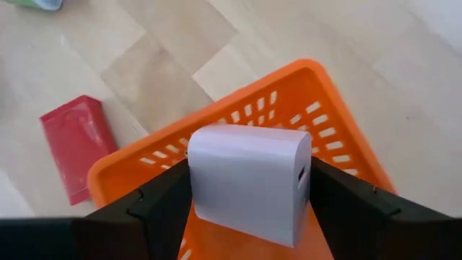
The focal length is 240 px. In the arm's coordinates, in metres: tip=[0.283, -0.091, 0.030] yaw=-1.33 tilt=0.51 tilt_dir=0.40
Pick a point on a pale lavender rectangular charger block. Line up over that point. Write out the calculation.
Pale lavender rectangular charger block: pixel (249, 181)
Spot straight below the gripper: (253, 168)
Gap right in the picture ≈ -0.001 m
Gap up in the picture ≈ -0.005 m
Picture right, in the arm's axes = (cos(yaw), sin(yaw)) = (cos(-1.33), sin(-1.33)) = (0.238, -0.971)
Picture up, in the arm's axes = (-sin(yaw), cos(yaw)) = (0.971, 0.238)
Move = gap right × picture right + gap up × picture up = -0.001 × (0.238, -0.971) + (-0.005) × (0.971, 0.238) = (-0.005, 0.000) m
New position = tip + move = (0.283, -0.091) + (-0.005, 0.000) = (0.278, -0.091) m
Length of the move = √((-0.005)² + 0.000²) = 0.005 m
Lined up already (within 0.02 m)? 0.005 < 0.02, so yes
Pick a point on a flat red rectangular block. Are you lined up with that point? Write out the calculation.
Flat red rectangular block: pixel (76, 145)
Spot straight below the gripper: (253, 168)
Gap right in the picture ≈ -0.109 m
Gap up in the picture ≈ 0.012 m
Picture right, in the arm's axes = (cos(yaw), sin(yaw)) = (cos(-1.33), sin(-1.33)) = (0.238, -0.971)
Picture up, in the arm's axes = (-sin(yaw), cos(yaw)) = (0.971, 0.238)
Move = gap right × picture right + gap up × picture up = -0.109 × (0.238, -0.971) + 0.012 × (0.971, 0.238) = (-0.014, 0.109) m
New position = tip + move = (0.283, -0.091) + (-0.014, 0.109) = (0.269, 0.018) m
Length of the move = √((-0.014)² + 0.109²) = 0.110 m
Lined up (within 0.02 m)? 0.110 ≥ 0.02, so no
